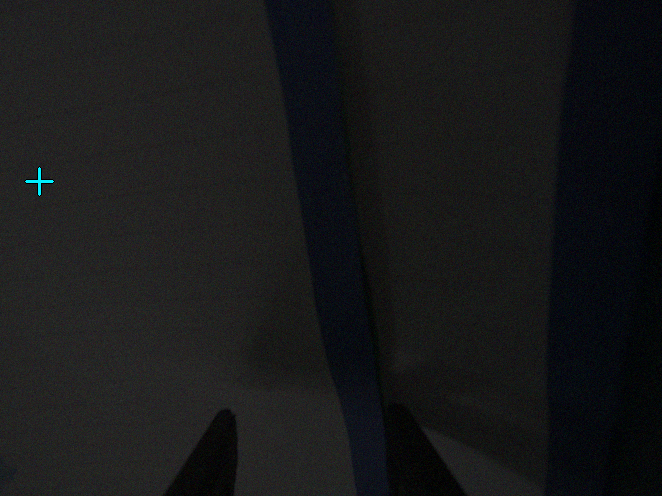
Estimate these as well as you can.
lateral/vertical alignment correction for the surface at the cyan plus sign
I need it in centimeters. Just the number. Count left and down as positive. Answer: (+6.4, -5.6)
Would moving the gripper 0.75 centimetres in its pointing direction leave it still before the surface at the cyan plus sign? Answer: Yes
